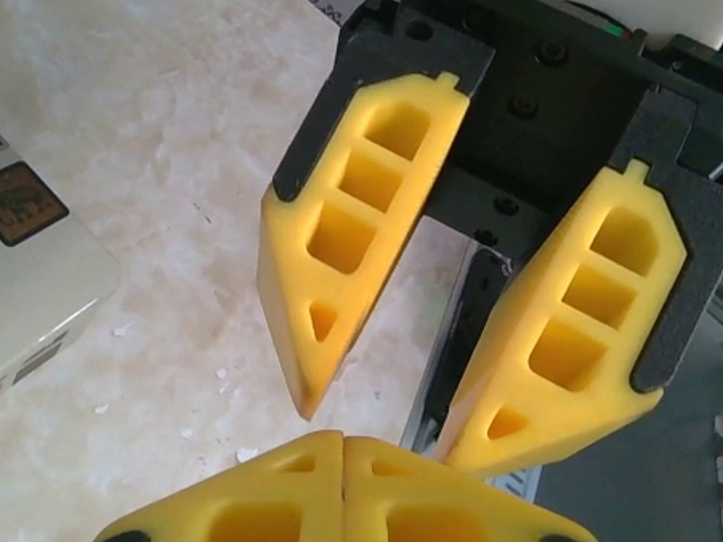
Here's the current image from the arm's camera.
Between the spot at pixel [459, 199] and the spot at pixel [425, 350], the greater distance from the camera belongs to the spot at pixel [425, 350].
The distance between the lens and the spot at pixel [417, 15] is 13 cm.
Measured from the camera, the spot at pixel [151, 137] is 49 cm away.
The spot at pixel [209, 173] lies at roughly 50 cm from the camera.
